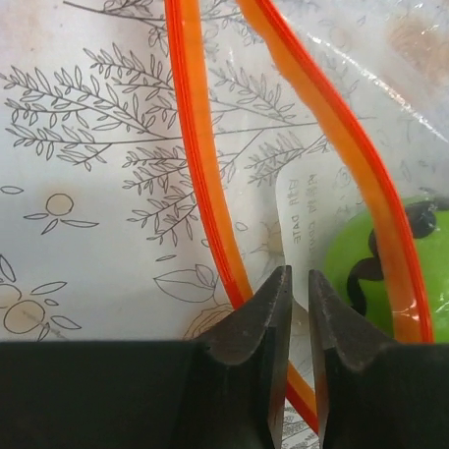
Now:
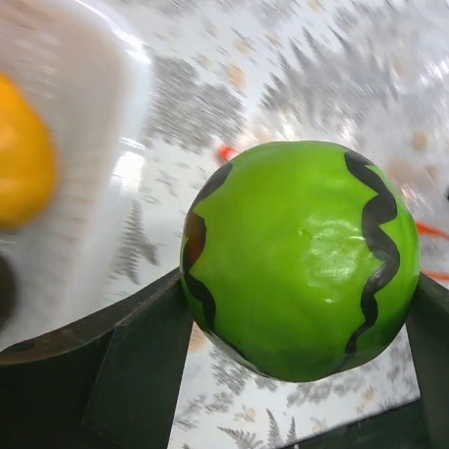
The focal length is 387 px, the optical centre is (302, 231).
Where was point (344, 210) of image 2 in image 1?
moved
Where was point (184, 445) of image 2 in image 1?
out of view
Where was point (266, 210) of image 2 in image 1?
moved
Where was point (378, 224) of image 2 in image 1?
moved
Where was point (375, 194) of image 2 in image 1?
moved
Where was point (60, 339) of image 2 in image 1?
on the gripper
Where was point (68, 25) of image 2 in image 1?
out of view
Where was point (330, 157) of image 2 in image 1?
moved
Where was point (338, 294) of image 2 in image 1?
moved
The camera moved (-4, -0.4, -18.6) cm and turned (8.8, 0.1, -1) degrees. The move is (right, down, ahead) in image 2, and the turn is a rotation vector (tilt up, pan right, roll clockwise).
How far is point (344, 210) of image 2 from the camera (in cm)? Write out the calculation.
Match in image 1: it moved, so can't triangulate
Depth ≈ 10.6 cm
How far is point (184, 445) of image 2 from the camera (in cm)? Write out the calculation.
Match in image 1: out of view, so can't triangulate
Depth ≈ 29.9 cm
